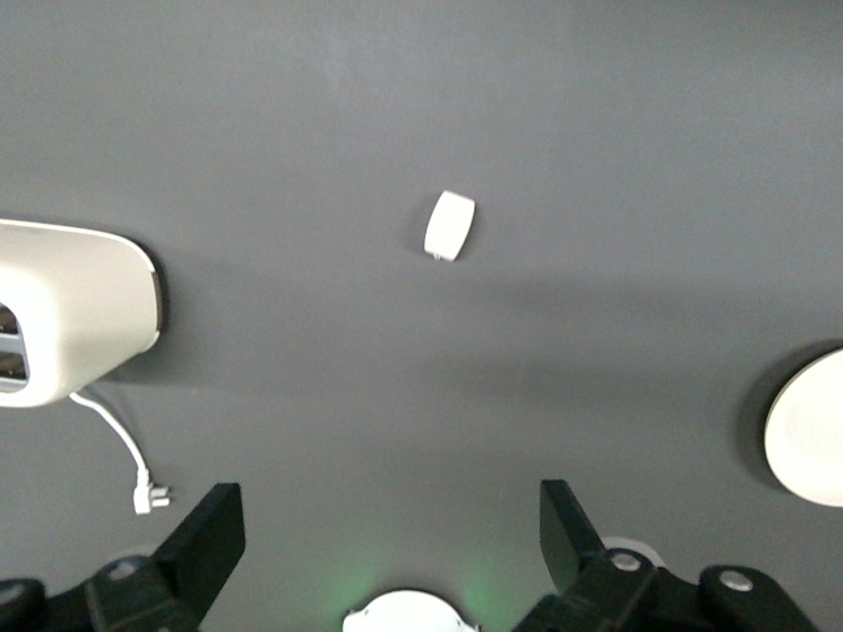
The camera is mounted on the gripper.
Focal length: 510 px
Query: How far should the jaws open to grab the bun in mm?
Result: About 41 millimetres, judging by the image.
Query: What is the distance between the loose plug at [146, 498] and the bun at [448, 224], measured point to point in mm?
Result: My estimate is 526 millimetres.
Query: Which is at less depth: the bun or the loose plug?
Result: It looks like the bun is nearer.
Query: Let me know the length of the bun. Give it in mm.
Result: 65 millimetres or so.
